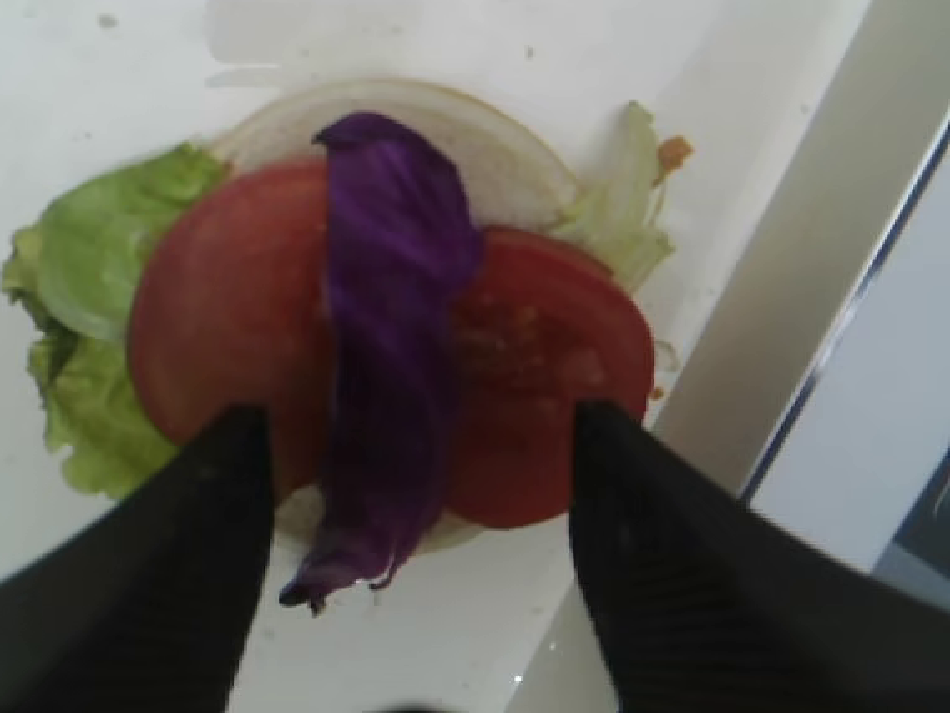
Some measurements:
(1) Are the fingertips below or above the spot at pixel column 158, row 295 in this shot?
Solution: below
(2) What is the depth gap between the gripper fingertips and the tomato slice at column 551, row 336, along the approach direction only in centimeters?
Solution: ~2.2 centimeters
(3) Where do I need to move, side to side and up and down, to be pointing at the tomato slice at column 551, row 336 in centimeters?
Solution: right 2.2 centimeters, then up 1.0 centimeters
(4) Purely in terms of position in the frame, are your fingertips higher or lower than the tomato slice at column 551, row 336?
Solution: lower
